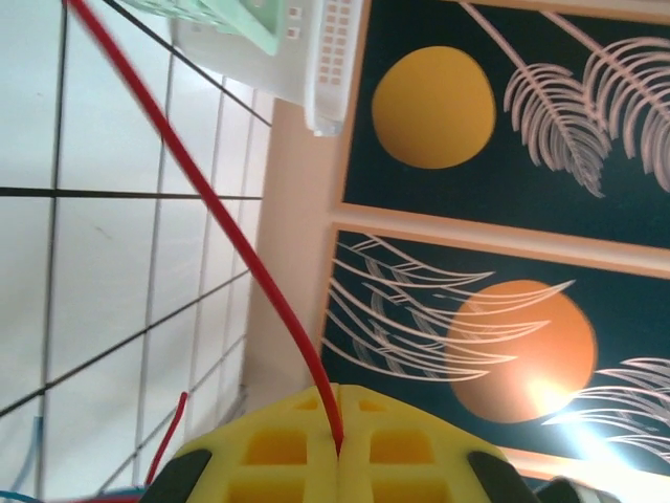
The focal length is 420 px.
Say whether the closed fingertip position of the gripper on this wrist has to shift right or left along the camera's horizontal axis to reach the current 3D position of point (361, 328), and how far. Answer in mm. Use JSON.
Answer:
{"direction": "right", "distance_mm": 44}

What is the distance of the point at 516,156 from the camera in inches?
23.97

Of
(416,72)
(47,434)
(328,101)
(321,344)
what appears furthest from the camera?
(321,344)

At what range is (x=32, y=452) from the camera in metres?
0.208

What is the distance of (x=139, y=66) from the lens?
0.246 metres

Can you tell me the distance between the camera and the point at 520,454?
2.179 ft

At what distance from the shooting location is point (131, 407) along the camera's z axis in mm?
301

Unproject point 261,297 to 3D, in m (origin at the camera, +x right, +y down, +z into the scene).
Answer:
(-0.114, 0.069, 0.660)

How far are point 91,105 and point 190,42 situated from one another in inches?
3.65

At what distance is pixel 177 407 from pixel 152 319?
0.407 ft

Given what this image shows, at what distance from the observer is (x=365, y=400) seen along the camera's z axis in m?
0.082

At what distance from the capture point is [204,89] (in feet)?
1.115

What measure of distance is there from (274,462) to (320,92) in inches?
17.62

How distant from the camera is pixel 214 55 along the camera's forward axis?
27.1 cm

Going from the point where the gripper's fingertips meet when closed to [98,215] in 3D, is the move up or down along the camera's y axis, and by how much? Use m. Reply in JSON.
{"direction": "up", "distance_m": 0.056}

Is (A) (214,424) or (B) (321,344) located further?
(B) (321,344)

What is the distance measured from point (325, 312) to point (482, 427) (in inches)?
12.36

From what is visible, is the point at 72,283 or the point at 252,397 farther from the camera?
the point at 252,397

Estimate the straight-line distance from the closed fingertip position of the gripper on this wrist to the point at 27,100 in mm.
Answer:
180

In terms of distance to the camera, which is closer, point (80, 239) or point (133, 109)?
point (80, 239)

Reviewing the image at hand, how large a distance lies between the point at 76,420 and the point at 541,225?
61.3cm

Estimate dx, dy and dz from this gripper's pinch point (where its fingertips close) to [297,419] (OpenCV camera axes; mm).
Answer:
(-8, -4, -19)

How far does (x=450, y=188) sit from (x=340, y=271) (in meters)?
0.210

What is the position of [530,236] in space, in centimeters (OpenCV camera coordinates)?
(29.7, -2.6, 62.0)

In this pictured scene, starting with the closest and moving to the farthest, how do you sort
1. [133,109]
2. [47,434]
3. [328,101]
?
[47,434] → [133,109] → [328,101]

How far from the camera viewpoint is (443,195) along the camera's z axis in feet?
2.048

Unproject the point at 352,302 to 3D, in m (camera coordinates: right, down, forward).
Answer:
(0.030, 0.076, 0.654)
